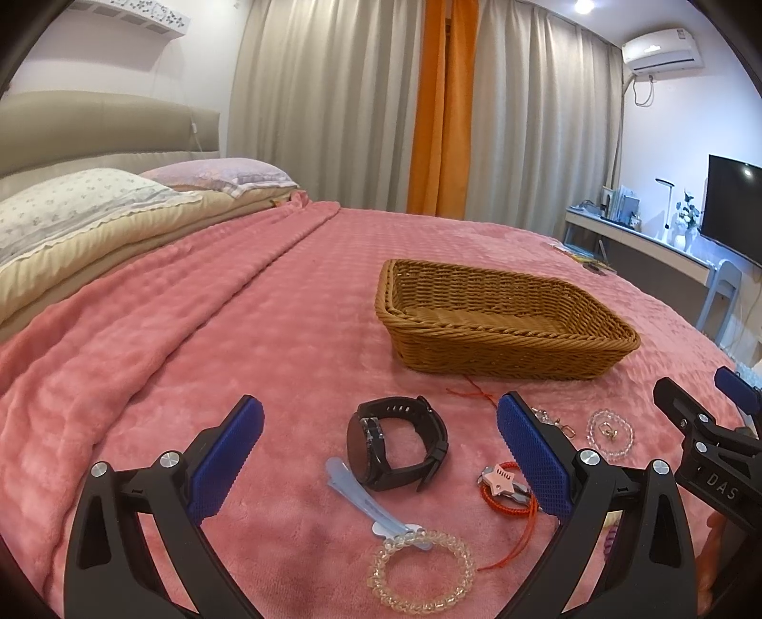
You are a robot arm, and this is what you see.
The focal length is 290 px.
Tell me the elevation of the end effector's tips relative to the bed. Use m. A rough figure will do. 0.07
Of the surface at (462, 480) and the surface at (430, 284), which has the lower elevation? surface at (462, 480)
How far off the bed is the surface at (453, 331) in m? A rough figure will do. 0.06
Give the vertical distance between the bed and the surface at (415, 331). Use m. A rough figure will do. 0.05
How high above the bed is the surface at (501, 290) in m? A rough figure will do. 0.04
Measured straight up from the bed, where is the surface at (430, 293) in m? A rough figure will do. 0.02
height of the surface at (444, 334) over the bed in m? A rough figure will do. 0.06
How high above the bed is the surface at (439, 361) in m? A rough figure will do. 0.02
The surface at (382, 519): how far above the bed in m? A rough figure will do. 0.00
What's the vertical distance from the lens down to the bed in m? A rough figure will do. 0.16
